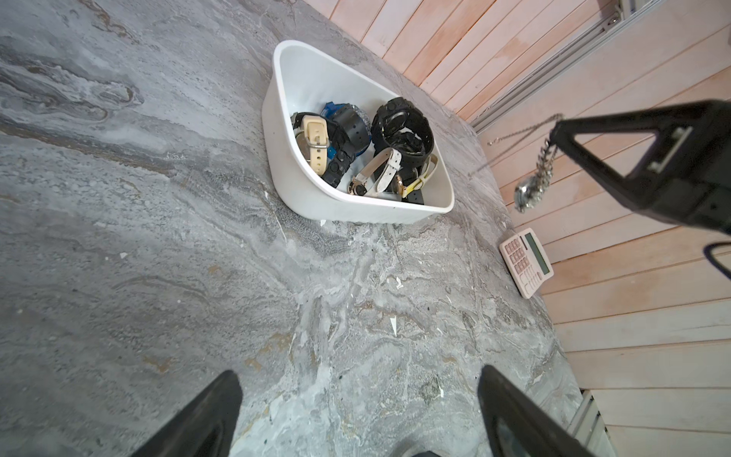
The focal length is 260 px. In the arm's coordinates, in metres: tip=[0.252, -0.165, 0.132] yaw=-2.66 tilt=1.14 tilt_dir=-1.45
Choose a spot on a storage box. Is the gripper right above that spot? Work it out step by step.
Storage box: pixel (310, 80)
Where the gripper would land: (252, 389)
Offset right in the image ≈ -0.013 m (as if seen from straight overhead; perspective puts the point's pixel right of the landing spot)
Offset up in the image ≈ 0.271 m
Image right, in the arm's axes = (cos(yaw), sin(yaw)) = (cos(-2.66), sin(-2.66)) = (-0.886, -0.463)
Image up, in the arm's axes = (-sin(yaw), cos(yaw)) = (0.463, -0.886)
Move = offset right × image right + offset up × image up = -0.013 × (-0.886, -0.463) + 0.271 × (0.463, -0.886) = (0.137, -0.234) m
Goal = tip + move = (0.252, -0.165) + (0.137, -0.234) = (0.389, -0.399) m
Length of the move = √(0.137² + (-0.234)²) = 0.271 m
Lined up (within 0.02 m)? 0.271 ≥ 0.02, so no
